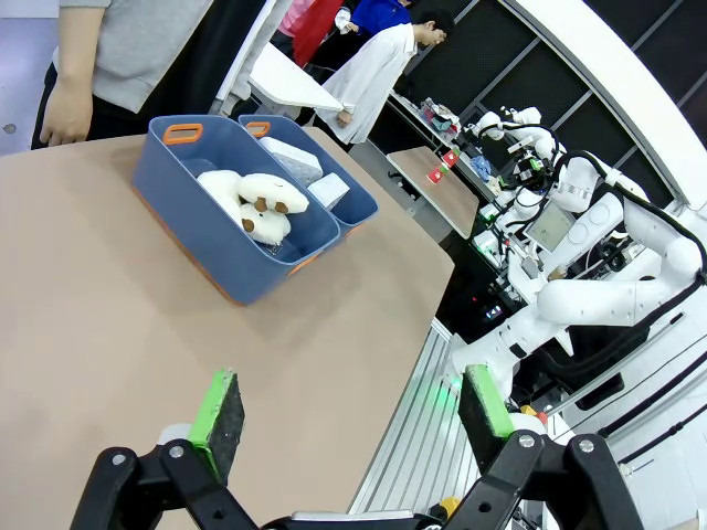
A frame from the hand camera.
<question>Say the depth of the table at 101,320.</question>
<answer>about 0.340 m</answer>
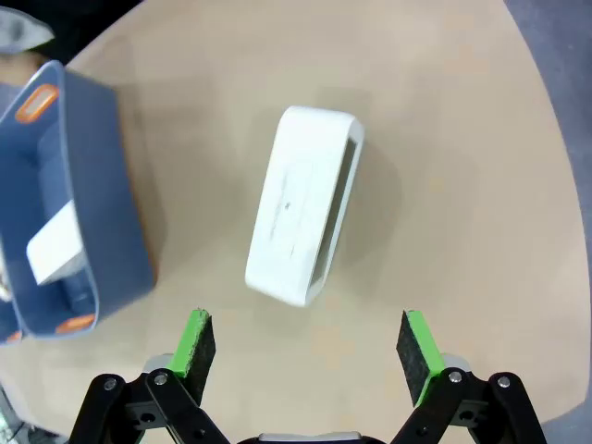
<question>Say the depth of point 258,137.</question>
<answer>about 0.300 m</answer>
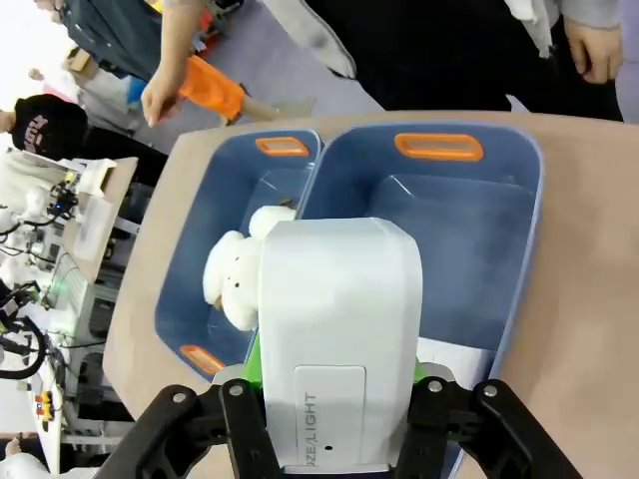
<question>Say the depth of the open blue basket at 518,200.</question>
<answer>about 0.289 m</answer>
